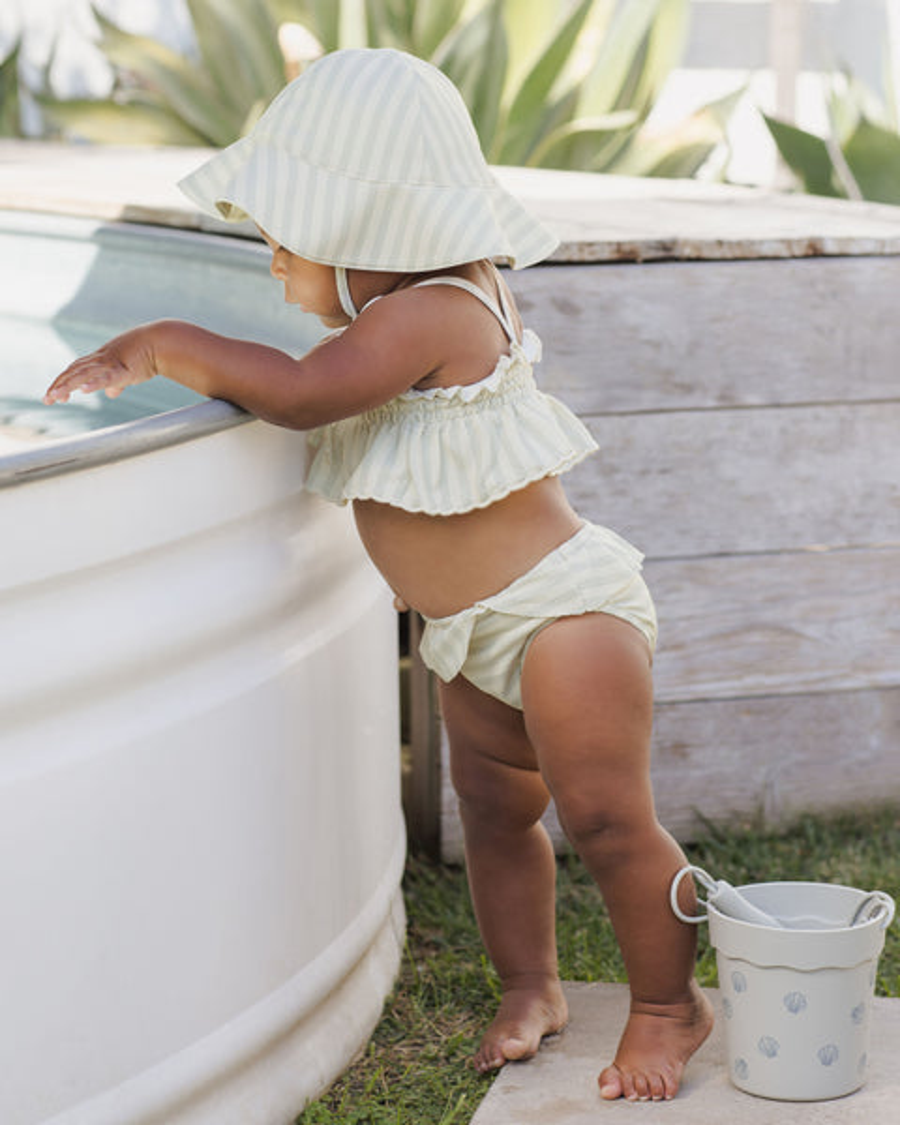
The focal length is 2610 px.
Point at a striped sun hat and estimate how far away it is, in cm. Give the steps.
Position in the image: (372, 173)
Opposite edges: (222, 150), (555, 240)
Apparent size = √((555 − 222)² + (240 − 150)²) = 345 px
True size ≈ 23.3 cm
Distance = focal length × true size / apparent size = 2610 × 23.3 / 345 = 176.3 cm
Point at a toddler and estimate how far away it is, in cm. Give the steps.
Position in the image: (458, 516)
Opposite edges: (300, 81), (668, 1094)
Apparent size = √((668 − 300)² + (1094 − 81)²) = 1078 px
True size ≈ 75.1 cm
Distance = focal length × true size / apparent size = 2610 × 75.1 / 1078 = 181.8 cm
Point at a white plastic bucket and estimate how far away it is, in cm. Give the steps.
Position in the image: (799, 987)
Opposite edges: (786, 1099), (812, 884)
Apparent size = √((812 − 786)² + (1099 − 884)²) = 217 px
True size ≈ 15.2 cm
Distance = focal length × true size / apparent size = 2610 × 15.2 / 217 = 182.8 cm
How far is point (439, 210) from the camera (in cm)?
176.2
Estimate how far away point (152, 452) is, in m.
1.66
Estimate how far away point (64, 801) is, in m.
1.63
